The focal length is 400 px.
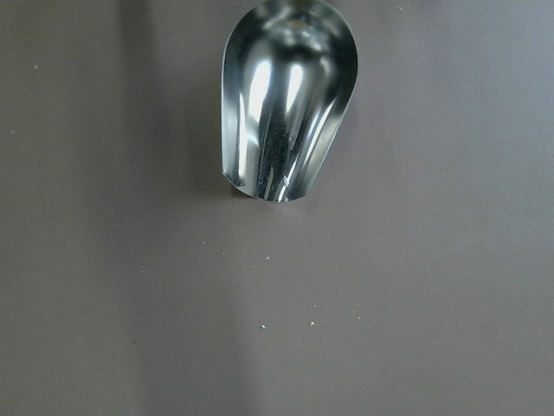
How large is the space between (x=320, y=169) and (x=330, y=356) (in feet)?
0.501

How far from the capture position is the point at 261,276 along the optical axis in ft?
1.072

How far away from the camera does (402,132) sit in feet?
1.061

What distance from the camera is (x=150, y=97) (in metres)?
0.327

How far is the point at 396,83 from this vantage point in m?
0.323

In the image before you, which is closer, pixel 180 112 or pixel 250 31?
pixel 250 31

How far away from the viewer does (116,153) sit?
12.91 inches

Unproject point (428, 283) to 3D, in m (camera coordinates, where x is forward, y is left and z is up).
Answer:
(0.324, -0.122, -0.062)

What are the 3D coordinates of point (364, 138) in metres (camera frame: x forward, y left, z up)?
(0.324, -0.070, 0.055)

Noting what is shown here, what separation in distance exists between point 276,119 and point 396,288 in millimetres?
166

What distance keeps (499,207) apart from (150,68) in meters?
0.305

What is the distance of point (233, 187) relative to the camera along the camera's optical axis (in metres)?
0.327

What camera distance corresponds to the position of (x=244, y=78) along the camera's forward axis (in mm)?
297

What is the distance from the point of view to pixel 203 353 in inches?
12.91

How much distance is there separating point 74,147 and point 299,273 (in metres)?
0.211

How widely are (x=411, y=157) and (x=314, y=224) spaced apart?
0.095 metres

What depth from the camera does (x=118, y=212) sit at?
32.8cm

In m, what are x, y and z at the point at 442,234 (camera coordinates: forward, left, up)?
(0.324, -0.133, -0.022)

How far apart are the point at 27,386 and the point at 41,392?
0.013 meters

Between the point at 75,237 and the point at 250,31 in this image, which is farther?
the point at 75,237

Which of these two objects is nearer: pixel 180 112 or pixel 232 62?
pixel 232 62
